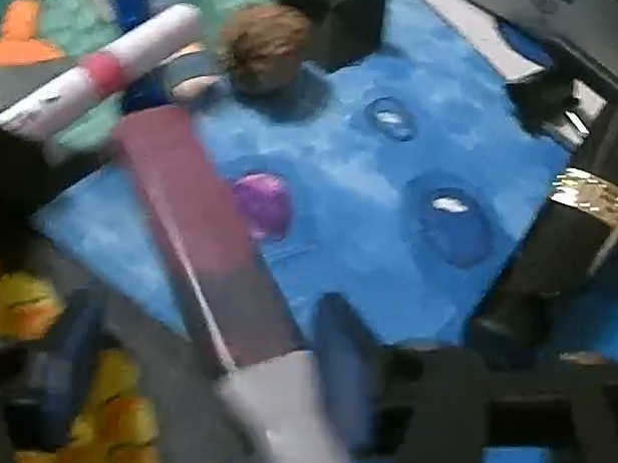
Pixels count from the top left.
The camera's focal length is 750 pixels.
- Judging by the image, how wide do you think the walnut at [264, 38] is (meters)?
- It's about 0.030 meters across.
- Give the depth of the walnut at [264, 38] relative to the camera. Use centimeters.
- About 25.5 centimeters from the camera.
